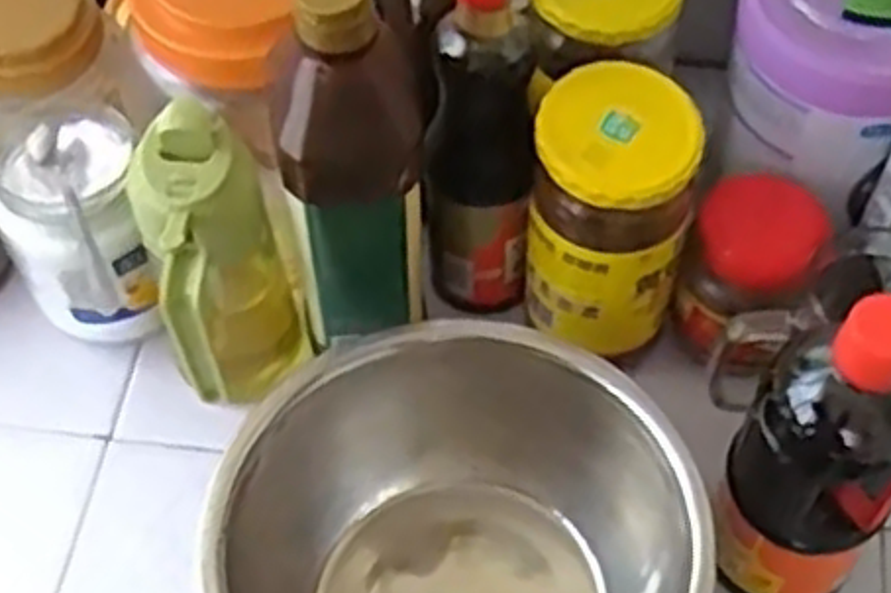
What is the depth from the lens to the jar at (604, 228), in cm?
64.1
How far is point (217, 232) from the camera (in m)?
0.594
